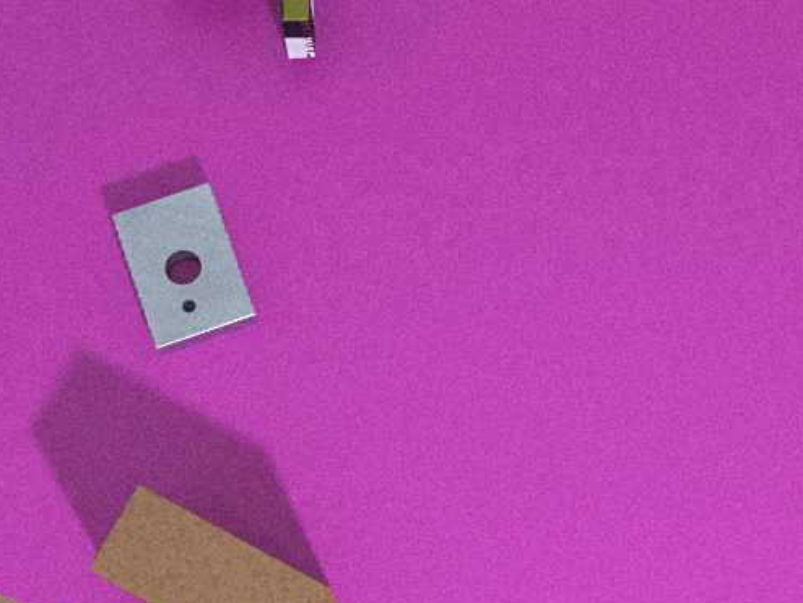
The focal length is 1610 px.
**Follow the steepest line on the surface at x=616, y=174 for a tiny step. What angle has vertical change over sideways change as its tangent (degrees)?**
0 degrees.

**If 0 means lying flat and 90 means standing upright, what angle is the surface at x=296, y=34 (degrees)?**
90 degrees.

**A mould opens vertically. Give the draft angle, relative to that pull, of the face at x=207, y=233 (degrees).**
90 degrees.

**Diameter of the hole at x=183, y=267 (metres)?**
0.022 meters.

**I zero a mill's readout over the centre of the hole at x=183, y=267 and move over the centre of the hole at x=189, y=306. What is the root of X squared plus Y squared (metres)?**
0.025 meters.

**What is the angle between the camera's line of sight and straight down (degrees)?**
18 degrees.

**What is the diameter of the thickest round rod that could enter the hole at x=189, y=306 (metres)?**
0.008 meters.

